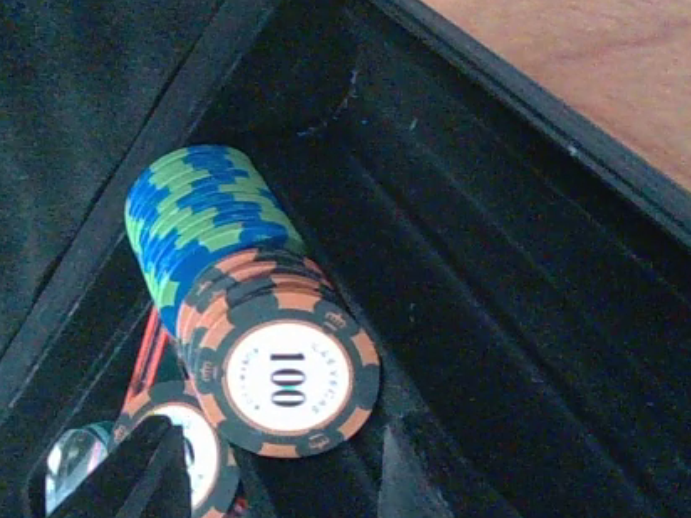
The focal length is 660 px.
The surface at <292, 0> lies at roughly fifteen centimetres from the camera.
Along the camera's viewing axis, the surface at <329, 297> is fourteen centimetres out.
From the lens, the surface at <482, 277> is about fourteen centimetres away.
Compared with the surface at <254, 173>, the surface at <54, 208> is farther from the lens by three centimetres.
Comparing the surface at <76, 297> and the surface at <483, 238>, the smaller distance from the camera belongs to the surface at <483, 238>.
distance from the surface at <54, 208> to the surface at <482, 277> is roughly thirteen centimetres
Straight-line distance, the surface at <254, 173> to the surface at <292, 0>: four centimetres.
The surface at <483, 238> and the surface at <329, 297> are three centimetres apart.
